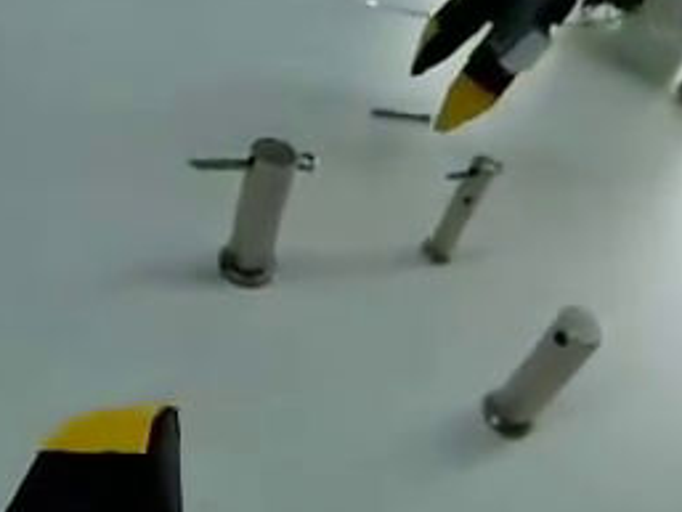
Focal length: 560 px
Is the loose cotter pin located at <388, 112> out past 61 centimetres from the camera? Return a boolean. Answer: False
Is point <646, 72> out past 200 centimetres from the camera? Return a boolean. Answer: False
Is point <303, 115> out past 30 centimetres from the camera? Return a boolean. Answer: True
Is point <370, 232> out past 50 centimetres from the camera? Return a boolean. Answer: False
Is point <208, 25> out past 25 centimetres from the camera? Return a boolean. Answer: True
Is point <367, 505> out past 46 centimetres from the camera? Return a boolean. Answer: False
